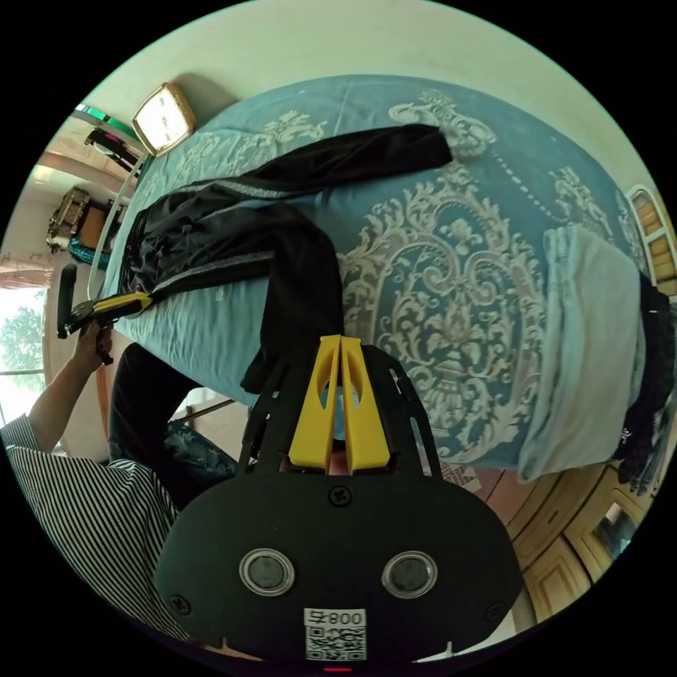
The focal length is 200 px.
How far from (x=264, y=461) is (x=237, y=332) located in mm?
323

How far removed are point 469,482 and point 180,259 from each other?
1.502 meters

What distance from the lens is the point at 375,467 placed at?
0.198 feet

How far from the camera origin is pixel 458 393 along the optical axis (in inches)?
9.99

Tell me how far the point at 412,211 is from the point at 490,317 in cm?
20.4

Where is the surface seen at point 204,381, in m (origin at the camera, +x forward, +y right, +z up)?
(0.368, -0.291, -0.076)

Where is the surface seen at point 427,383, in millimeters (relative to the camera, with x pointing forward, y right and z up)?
(263, 124, -53)

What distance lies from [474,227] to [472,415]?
29.4cm

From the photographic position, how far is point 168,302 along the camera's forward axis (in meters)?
0.374

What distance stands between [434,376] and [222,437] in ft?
4.364

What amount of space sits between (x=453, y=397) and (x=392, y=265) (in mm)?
212

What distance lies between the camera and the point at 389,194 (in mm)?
268

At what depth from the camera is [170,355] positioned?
381 mm

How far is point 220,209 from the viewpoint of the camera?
334 millimetres

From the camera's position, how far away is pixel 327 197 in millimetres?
291

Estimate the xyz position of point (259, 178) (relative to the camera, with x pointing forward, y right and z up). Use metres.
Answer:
(0.301, -0.165, 0.343)

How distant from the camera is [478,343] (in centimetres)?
24.7

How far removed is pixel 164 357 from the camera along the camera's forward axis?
0.391 meters
